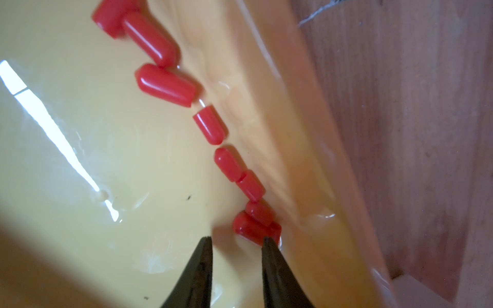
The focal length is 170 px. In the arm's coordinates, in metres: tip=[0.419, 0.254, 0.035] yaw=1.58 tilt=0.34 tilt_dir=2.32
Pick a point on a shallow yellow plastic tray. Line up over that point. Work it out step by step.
Shallow yellow plastic tray: at (80, 159)
Going straight down, the gripper lands at: (239, 237)
Offset right in the image ≈ -0.075 m
Offset up in the image ≈ 0.049 m
Image right, in the arm's axes = (cos(yaw), sin(yaw)) = (cos(1.58), sin(1.58)) = (-0.009, 1.000)
Image up, in the arm's axes = (-sin(yaw), cos(yaw)) = (-1.000, -0.009)
Move = offset right × image right + offset up × image up = -0.075 × (-0.009, 1.000) + 0.049 × (-1.000, -0.009) = (-0.048, -0.075) m
Goal = tip + move = (0.419, 0.254) + (-0.048, -0.075) = (0.371, 0.179) m
Distance to move = √((-0.048)² + (-0.075)²) = 0.089 m
Already lined up (within 0.02 m)? 0.089 ≥ 0.02, so no
